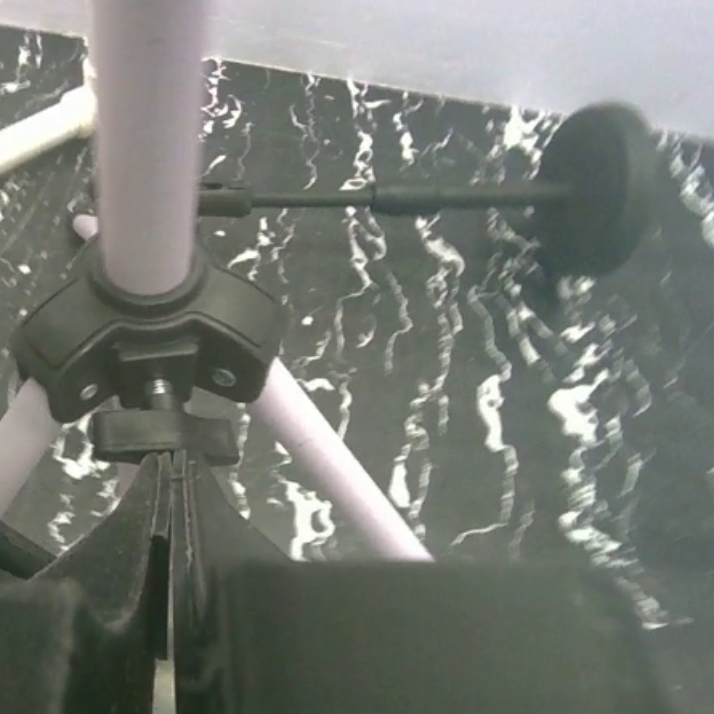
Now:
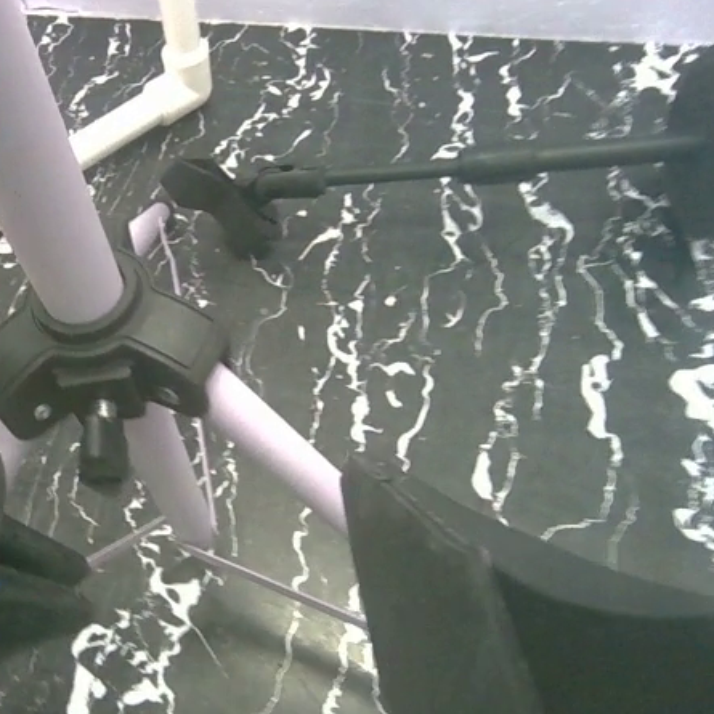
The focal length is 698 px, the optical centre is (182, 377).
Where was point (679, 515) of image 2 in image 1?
[566, 518]
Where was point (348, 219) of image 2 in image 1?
[265, 241]
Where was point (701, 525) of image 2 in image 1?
[585, 525]
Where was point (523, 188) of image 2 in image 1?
[420, 224]
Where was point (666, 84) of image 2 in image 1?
[529, 143]
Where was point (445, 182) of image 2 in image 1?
[351, 213]
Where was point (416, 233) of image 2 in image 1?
[328, 258]
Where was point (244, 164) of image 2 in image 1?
hidden
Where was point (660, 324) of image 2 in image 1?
[540, 349]
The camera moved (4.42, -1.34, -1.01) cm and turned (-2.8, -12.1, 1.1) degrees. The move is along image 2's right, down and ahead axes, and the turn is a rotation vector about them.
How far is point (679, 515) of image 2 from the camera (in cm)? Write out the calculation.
In image 1: (566, 518)
Lens distortion: small
Without the rotation = (566, 518) rotated by (2.8, 12.1, -1.1) degrees = (785, 492)
Shift in x = 785 - 679 = 106 px
Pixels from centre = 785 - 182 = 603 px
Depth = (focal length * move right - pixels from centre * move ahead) / shift = (698 * 4.42 - 603 * (-1.01)) / 106 = (3085.16 - (-609.03)) / 106 = 3694.19 / 106 = 34.9 cm
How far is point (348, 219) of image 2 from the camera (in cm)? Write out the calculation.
In image 1: (265, 241)
Lens distortion: small
Without the rotation = (265, 241) rotated by (2.8, 12.1, -1.1) degrees = (419, 194)
Shift in x = 419 - 348 = 71 px
Pixels from centre = 419 - 182 = 237 px
Depth = (focal length * move right - pixels from centre * move ahead) / shift = (698 * 4.42 - 237 * (-1.01)) / 71 = (3085.16 - (-239.37)) / 71 = 3324.53 / 71 = 46.8 cm
